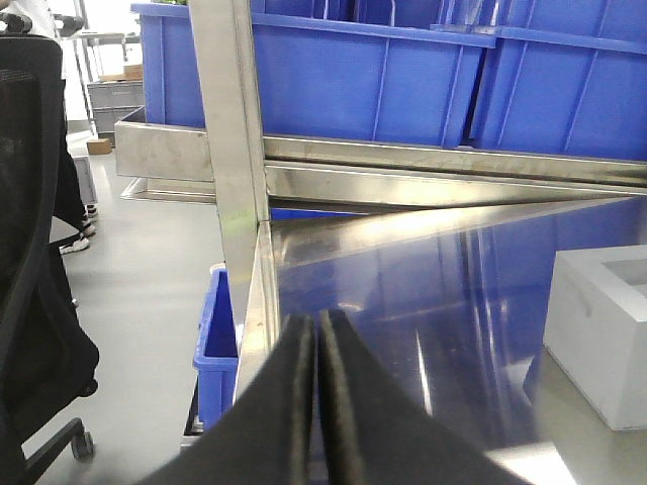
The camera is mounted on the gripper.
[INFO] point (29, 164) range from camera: 690 millimeters
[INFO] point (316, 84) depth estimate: 669 millimeters
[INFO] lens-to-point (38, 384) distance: 842 millimeters
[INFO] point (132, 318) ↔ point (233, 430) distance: 1979 millimeters
